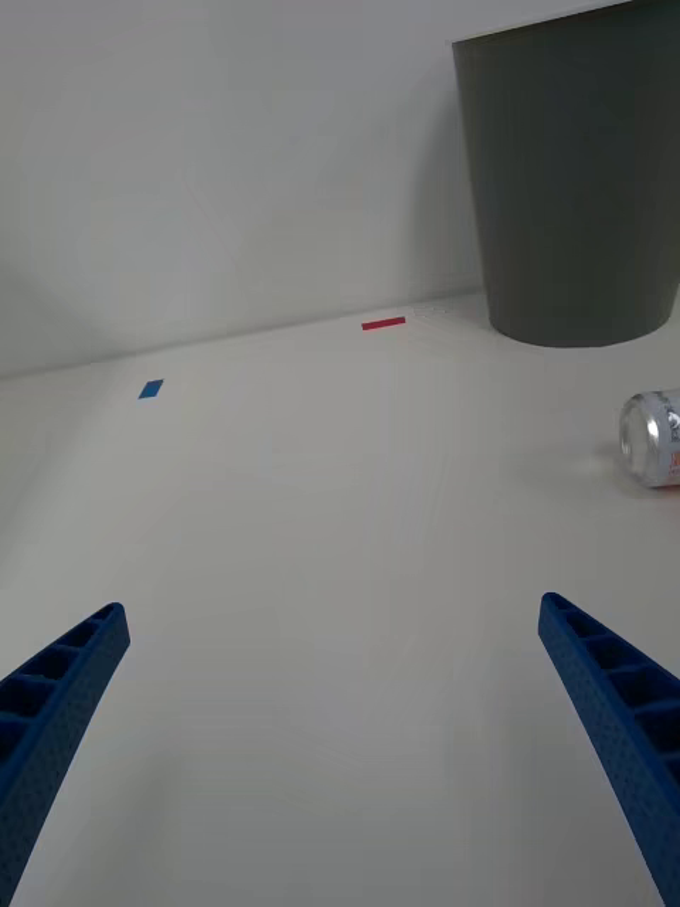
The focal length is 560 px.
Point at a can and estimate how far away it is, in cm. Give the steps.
Location: (656, 441)
Edge pixels: (649, 391), (649, 488)
Size in pixels = 488 − 391 = 97 px
Physical size ≈ 5.3 cm
Depth = focal length × physical size ÷ size in pixels = 560 × 5.3 ÷ 97 = 30.6 cm
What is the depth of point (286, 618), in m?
0.287
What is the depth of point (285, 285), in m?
0.600
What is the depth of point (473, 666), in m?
0.245
